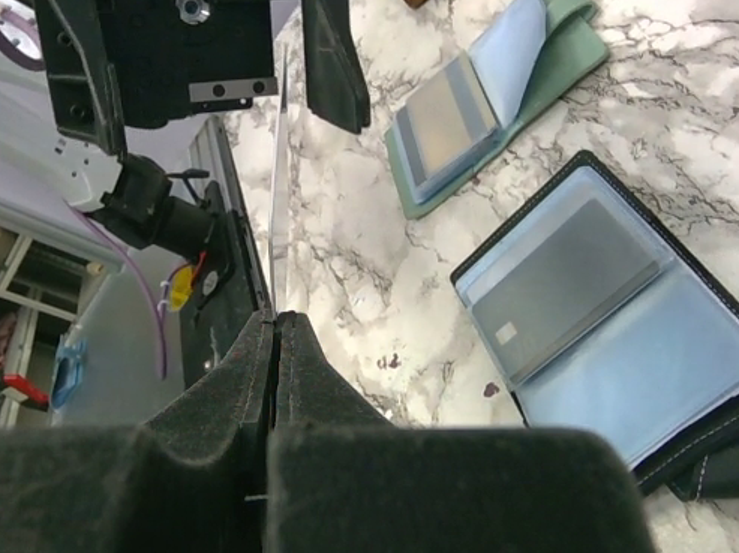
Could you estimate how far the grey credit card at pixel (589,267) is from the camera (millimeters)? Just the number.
273
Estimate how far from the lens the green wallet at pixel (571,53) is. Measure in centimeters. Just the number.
33.9
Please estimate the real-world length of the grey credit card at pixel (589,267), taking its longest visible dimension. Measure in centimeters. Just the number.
8.5
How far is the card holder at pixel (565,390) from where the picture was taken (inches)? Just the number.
10.2
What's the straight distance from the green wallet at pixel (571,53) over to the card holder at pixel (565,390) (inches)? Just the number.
7.8
